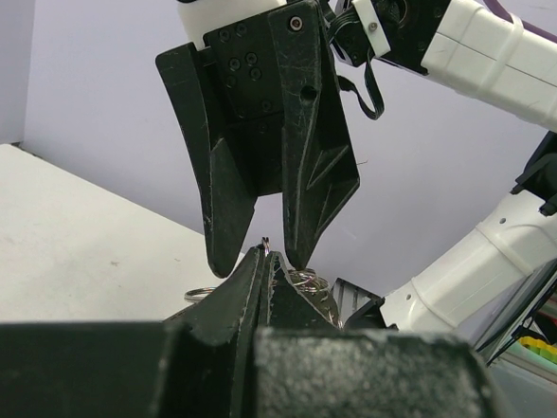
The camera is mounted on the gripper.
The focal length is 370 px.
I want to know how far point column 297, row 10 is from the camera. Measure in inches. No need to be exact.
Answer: 7 in.
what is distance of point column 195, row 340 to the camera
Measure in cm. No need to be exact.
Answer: 4 cm.
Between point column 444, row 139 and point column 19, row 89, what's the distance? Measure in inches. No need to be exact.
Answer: 32 in.
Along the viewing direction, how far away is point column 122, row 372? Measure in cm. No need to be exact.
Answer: 3 cm.
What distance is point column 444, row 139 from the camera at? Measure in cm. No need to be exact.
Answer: 63 cm.
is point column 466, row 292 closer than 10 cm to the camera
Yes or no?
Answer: No.
